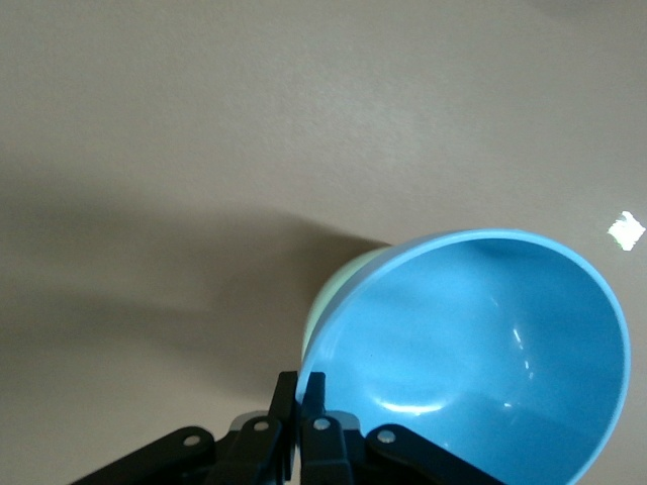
How far off is the point at (363, 312) from whoever took this picture?
Answer: 17.1 cm
does the point at (220, 90) sit further than 40 cm away from the lens
Answer: no
what depth is the point at (465, 180) at
Answer: 28.4 cm
I wonder if the point at (56, 109) is further away from the camera than the point at (586, 86).
Answer: no
Please tell me the depth of the point at (608, 429) as seen from the camera.
Answer: 14.2 cm
